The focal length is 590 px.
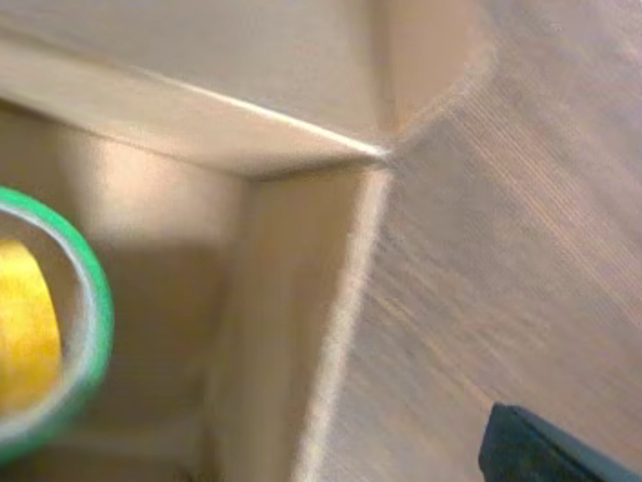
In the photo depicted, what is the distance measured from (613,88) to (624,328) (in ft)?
0.454

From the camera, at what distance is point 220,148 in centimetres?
21.0

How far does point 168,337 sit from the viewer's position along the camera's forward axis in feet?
0.823

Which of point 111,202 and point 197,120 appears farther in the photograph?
point 111,202

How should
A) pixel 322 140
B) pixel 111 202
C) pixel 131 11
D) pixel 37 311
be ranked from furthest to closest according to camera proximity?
1. pixel 111 202
2. pixel 37 311
3. pixel 322 140
4. pixel 131 11

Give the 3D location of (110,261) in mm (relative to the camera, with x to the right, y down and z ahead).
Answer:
(-89, 9, 238)

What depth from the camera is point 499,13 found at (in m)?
0.324

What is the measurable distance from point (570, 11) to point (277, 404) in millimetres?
279

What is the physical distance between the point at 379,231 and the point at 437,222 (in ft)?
0.112

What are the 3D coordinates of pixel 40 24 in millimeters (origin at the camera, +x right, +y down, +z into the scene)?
(-69, -54, 135)

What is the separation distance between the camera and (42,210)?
0.614ft

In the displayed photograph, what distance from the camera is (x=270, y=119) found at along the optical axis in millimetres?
164

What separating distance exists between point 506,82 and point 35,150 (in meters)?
0.241

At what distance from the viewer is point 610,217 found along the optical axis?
0.365 meters

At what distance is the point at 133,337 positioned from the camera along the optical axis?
0.244 m

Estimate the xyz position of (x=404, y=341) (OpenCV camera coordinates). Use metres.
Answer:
(0.040, 0.049, 0.306)

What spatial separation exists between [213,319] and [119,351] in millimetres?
43

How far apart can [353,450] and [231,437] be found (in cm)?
8.6

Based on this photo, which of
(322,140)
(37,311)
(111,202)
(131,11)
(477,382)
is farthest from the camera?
(477,382)

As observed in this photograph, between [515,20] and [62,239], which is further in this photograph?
[515,20]

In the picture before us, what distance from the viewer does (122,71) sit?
14.5cm

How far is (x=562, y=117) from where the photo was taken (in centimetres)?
34.6

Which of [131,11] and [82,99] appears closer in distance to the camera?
[131,11]
